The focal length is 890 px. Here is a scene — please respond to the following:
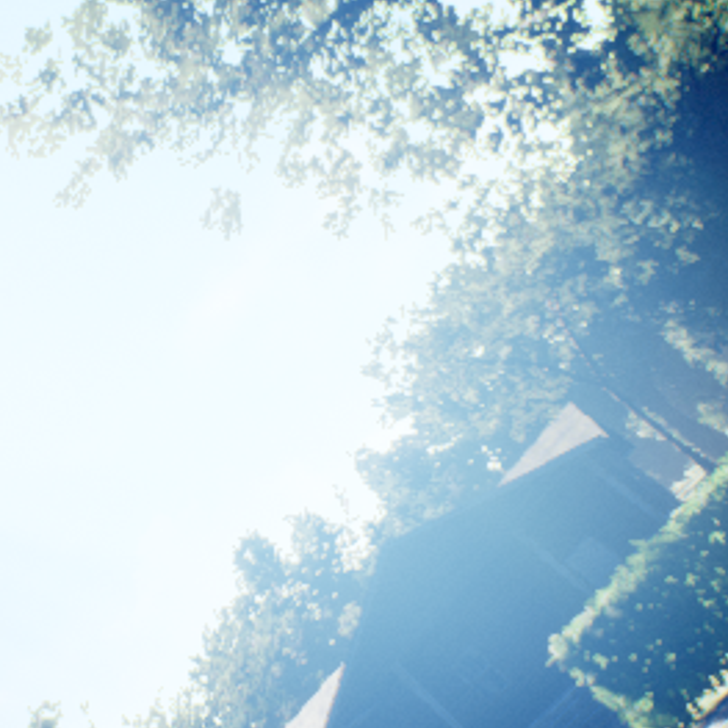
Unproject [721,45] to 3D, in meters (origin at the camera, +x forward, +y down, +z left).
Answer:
(50.68, -16.16, -17.49)

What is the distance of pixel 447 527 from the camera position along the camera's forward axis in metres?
24.5

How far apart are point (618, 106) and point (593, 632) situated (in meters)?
43.5

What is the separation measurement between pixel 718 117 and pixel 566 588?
32.4m

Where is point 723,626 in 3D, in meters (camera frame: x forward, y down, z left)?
(14.25, 3.95, -5.14)

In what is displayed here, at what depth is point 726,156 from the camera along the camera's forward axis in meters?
51.6

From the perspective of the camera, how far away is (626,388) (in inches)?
3370

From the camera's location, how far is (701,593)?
574 inches

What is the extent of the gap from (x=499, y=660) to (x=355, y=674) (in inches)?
230

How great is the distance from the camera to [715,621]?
1440 cm

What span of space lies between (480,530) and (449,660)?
23.2 feet

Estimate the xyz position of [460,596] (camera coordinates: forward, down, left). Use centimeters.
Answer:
(2571, 662, -248)

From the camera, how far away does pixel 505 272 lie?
70254 millimetres

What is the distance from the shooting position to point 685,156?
51.8 metres

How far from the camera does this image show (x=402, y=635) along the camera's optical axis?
80.5ft

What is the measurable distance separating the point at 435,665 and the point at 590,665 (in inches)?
613

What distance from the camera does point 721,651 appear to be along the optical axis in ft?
46.4
